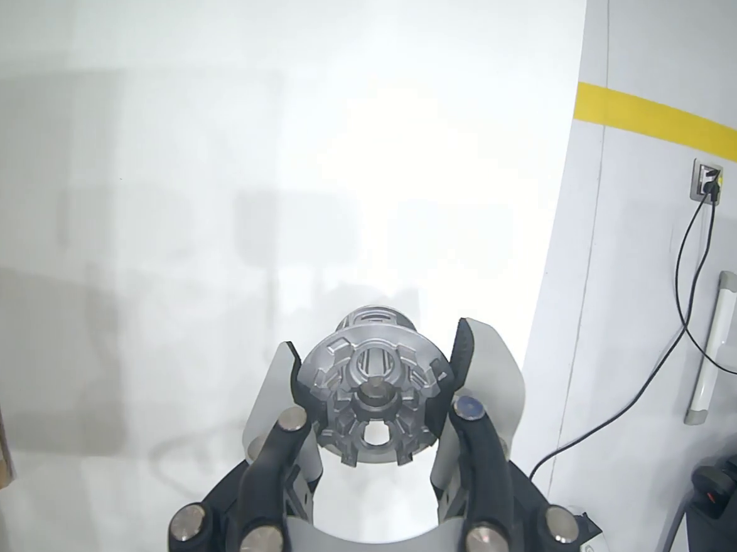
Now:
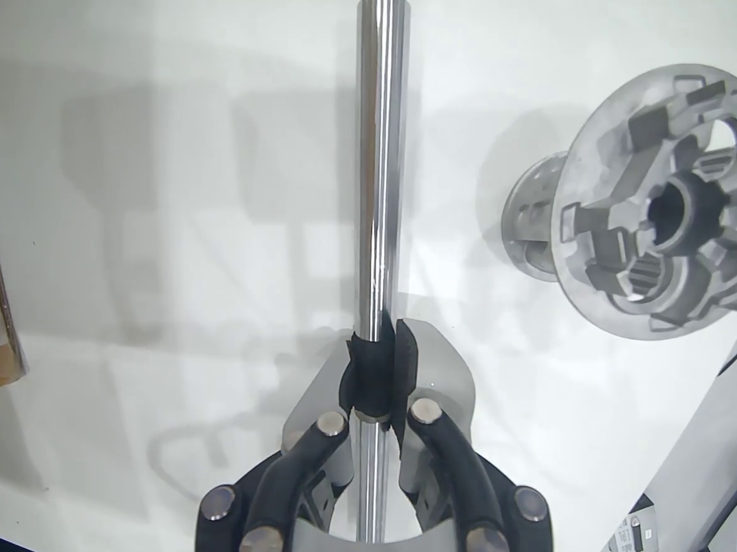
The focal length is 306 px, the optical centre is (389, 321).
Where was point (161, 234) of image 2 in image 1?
[122, 379]
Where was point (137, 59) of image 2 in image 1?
[105, 275]
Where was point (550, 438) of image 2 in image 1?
[405, 488]
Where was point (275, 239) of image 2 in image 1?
[201, 377]
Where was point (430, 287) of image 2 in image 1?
hidden
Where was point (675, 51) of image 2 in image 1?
[431, 251]
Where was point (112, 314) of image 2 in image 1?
[85, 433]
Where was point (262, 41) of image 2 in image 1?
[187, 267]
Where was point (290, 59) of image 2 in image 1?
[204, 276]
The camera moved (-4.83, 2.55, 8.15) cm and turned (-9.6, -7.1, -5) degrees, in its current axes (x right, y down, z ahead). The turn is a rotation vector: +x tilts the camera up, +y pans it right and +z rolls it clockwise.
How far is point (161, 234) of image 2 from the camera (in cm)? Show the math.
In image 1: (122, 379)
Lens distortion: too large to triangulate
Estimated depth ~ 12.1 cm
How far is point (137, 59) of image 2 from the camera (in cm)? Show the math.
In image 1: (105, 275)
Lens distortion: too large to triangulate
Estimated depth ~ 10.0 cm
